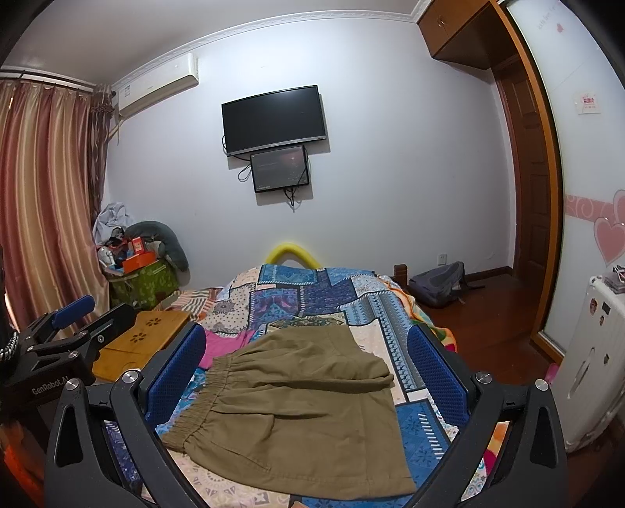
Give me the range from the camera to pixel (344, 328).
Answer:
0.65 m.
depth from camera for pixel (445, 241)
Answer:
1.79 m.
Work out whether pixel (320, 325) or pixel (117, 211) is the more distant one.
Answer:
Pixel (117, 211).
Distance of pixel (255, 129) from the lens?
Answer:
1.53 m.
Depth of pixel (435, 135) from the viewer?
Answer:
1.54 m.
